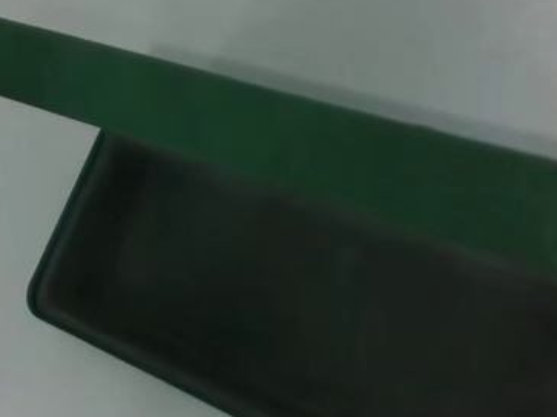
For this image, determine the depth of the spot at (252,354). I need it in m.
0.239m
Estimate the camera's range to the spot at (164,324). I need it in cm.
25.1cm
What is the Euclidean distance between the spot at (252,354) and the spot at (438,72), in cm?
8.8cm
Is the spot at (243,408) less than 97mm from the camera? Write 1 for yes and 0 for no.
0
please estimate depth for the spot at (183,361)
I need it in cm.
24.6cm
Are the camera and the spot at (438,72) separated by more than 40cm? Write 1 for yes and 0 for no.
0
